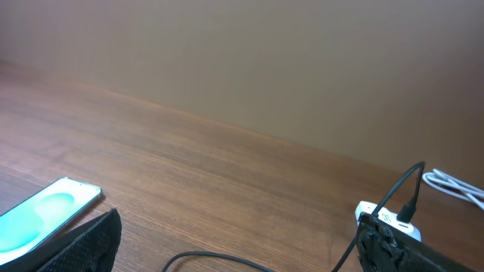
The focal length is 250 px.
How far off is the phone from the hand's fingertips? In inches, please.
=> roughly 12.0 in
